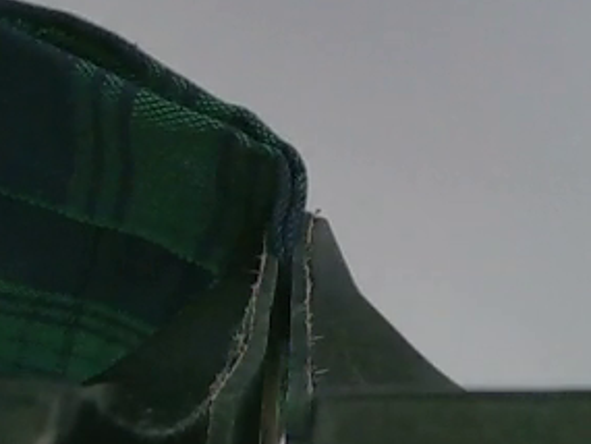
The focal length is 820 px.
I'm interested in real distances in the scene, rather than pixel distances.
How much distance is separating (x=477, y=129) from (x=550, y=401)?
39.6cm

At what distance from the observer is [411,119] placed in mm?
429

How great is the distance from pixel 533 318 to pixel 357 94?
6.99 inches

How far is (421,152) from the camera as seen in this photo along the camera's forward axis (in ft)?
1.45

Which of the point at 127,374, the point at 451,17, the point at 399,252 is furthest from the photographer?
the point at 399,252

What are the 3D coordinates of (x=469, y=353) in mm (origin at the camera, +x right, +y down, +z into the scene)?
(113, 84, 540)

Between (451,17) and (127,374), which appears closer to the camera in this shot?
(127,374)

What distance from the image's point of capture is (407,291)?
0.52 metres

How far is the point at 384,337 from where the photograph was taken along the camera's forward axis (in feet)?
0.30

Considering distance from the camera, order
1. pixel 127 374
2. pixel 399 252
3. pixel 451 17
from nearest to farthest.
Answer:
pixel 127 374 < pixel 451 17 < pixel 399 252

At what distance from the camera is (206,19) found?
434mm

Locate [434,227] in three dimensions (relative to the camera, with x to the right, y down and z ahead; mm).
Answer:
(81, 2, 476)

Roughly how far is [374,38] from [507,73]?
0.07m

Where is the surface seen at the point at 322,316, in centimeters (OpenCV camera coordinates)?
(0.3, 1.1, 9.8)

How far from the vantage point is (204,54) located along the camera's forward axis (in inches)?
17.74

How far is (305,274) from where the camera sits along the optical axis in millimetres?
114

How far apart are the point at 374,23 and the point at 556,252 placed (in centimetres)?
16.5

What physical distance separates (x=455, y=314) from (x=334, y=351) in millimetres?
444

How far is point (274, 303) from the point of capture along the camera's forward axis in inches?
4.24

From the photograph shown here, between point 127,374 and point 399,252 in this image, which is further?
point 399,252

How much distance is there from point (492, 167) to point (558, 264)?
73 mm

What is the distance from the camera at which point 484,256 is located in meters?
0.48
